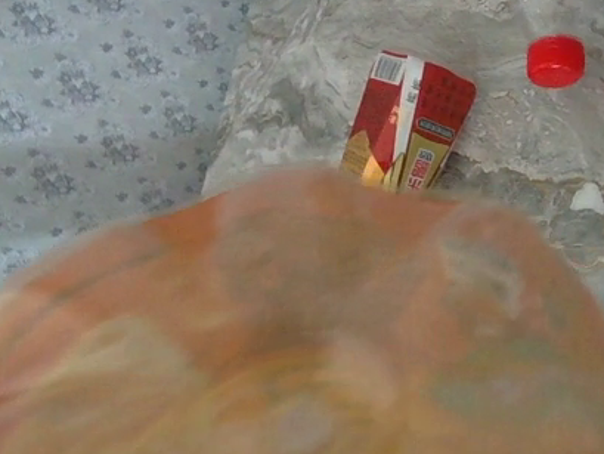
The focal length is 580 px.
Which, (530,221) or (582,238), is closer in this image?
(582,238)

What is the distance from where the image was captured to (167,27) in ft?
2.481

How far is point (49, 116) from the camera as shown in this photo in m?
0.699

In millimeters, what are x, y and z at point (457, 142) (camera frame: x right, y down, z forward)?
(113, -61, 408)

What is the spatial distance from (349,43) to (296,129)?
10.3cm

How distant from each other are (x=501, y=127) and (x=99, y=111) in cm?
52.4

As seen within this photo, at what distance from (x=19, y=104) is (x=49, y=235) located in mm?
156

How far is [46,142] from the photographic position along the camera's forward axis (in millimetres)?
703

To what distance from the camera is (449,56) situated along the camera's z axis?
1.412ft

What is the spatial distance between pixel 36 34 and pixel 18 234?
23.0 centimetres

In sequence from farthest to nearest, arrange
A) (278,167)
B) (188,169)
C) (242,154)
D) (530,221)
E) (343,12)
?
(188,169) > (242,154) > (278,167) > (343,12) > (530,221)

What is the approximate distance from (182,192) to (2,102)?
0.235 metres

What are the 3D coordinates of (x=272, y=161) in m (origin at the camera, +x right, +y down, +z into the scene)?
(-0.030, -0.070, 0.621)

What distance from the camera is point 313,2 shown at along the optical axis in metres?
0.616

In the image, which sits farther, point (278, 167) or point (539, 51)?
point (278, 167)

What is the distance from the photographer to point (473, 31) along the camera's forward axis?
0.415m

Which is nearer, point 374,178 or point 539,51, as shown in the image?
point 539,51

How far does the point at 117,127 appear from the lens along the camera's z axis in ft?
2.438

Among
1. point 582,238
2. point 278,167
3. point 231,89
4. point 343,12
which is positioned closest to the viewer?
point 582,238

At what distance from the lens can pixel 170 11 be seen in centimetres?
75.5

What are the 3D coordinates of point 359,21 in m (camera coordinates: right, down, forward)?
(0.055, -0.196, 0.538)

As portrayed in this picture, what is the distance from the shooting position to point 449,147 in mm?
392
